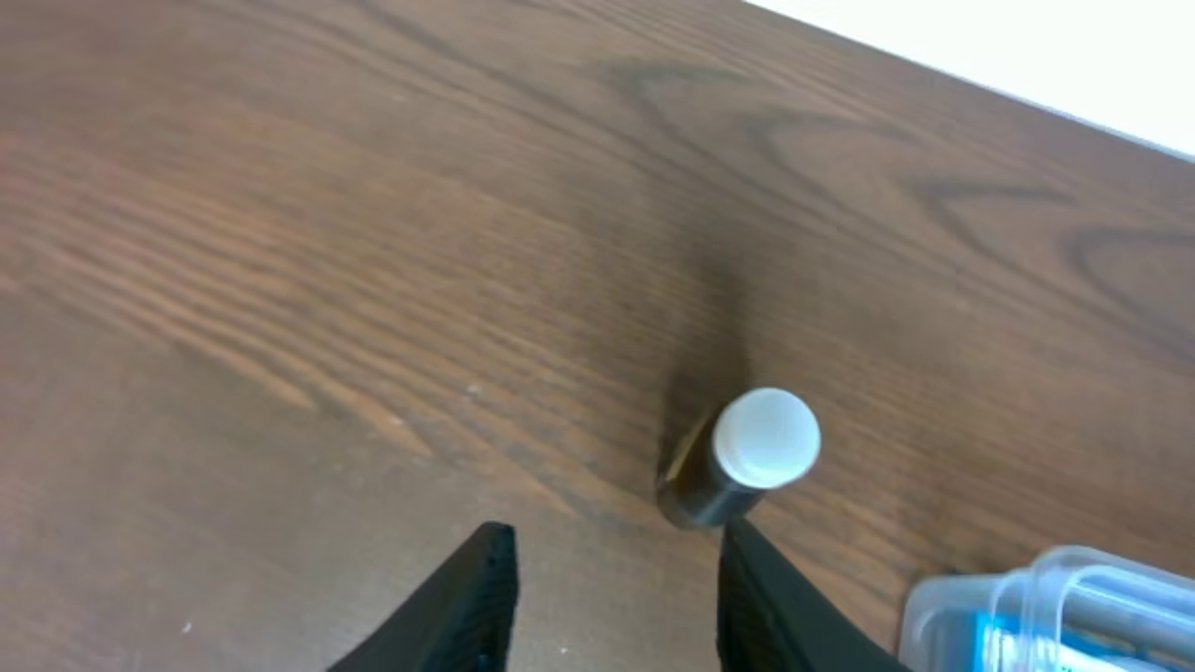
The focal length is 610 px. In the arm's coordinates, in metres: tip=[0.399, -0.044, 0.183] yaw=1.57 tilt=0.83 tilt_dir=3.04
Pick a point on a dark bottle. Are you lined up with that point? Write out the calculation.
Dark bottle: at (749, 448)
Spot straight below the gripper: (550, 565)
Gap right in the image ≈ 0.056 m
Gap up in the image ≈ 0.033 m
Image right, in the arm's axes = (cos(yaw), sin(yaw)) = (cos(1.57), sin(1.57)) = (0.001, 1.000)
Image up, in the arm's axes = (-sin(yaw), cos(yaw)) = (-1.000, 0.001)
Move = gap right · image right + gap up · image up = 0.056 · (0.001, 1.000) + 0.033 · (-1.000, 0.001) = (-0.033, 0.056) m
Goal = tip + move = (0.399, -0.044) + (-0.033, 0.056) = (0.366, 0.012) m
Length of the move = √((-0.033)² + 0.056²) = 0.065 m
Lined up (within 0.02 m)? 0.065 ≥ 0.02, so no
